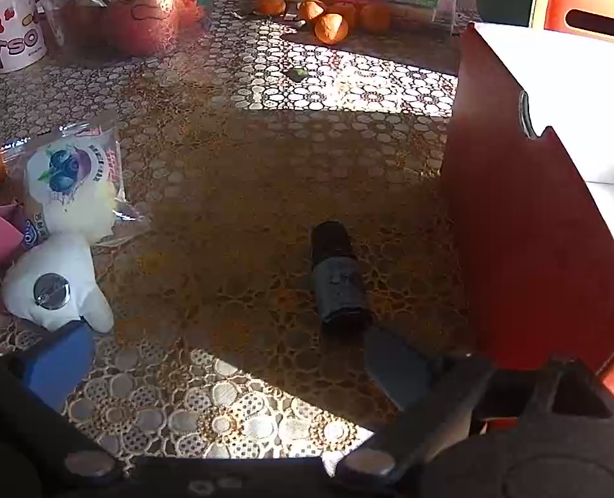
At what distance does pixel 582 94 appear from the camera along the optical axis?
0.852ft

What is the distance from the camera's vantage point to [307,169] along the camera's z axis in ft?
1.032

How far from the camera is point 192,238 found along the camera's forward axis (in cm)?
26.9

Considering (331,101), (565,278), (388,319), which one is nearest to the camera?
(565,278)

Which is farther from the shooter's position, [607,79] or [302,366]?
[607,79]

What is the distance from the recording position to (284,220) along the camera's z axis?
0.923 ft

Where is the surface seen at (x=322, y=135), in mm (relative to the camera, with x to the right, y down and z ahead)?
(13, -83, 344)

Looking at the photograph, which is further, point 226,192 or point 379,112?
point 379,112

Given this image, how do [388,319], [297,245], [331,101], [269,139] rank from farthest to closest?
[331,101] → [269,139] → [297,245] → [388,319]

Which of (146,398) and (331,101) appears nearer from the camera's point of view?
(146,398)

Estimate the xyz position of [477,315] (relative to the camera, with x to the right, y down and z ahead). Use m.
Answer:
(0.086, 0.034, 0.228)

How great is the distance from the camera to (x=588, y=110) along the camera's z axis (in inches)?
10.51

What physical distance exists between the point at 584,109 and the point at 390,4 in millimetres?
287

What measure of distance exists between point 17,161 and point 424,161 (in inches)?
10.69

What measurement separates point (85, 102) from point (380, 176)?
274 millimetres

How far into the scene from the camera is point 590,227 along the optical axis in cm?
12.9

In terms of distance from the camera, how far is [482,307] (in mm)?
222

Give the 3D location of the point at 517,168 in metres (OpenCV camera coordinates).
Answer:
(0.090, -0.032, 0.186)

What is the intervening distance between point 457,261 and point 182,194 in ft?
0.572

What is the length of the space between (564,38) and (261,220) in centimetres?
21.9

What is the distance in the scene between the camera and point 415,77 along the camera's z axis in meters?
0.412

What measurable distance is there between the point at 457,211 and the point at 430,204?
2.5 centimetres

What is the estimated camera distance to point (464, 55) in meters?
0.245
